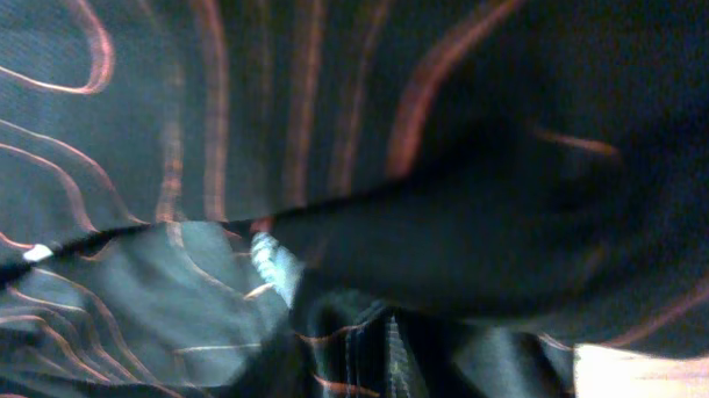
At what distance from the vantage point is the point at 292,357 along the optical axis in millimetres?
68

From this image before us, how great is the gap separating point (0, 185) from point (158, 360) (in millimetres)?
74

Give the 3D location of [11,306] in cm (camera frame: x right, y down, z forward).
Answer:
(-12.8, 4.0, 13.7)

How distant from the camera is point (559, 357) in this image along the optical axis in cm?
10.3

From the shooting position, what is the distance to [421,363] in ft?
0.212

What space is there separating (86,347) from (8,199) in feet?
0.210

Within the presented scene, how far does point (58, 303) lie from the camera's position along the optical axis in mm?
132

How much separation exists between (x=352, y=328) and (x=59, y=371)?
142mm

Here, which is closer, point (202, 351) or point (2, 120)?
point (2, 120)

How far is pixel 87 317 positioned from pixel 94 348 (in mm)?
17

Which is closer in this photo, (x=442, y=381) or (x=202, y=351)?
(x=442, y=381)

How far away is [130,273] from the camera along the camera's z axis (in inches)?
4.58

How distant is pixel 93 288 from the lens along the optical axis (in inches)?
4.88

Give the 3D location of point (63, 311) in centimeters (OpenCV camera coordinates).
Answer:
(-10.6, 4.1, 13.4)

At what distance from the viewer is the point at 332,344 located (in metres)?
0.091

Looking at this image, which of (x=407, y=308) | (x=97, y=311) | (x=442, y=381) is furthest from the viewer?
(x=97, y=311)

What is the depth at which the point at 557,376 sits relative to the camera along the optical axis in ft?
0.342

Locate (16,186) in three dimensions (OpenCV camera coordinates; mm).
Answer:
(-99, -4, 108)

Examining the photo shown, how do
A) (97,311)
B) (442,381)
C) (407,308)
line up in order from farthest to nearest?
1. (97,311)
2. (407,308)
3. (442,381)

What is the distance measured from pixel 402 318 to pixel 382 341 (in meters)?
0.012

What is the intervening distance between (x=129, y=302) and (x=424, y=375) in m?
0.104

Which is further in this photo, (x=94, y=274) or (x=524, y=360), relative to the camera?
(x=94, y=274)

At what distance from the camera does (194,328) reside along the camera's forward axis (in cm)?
11.8
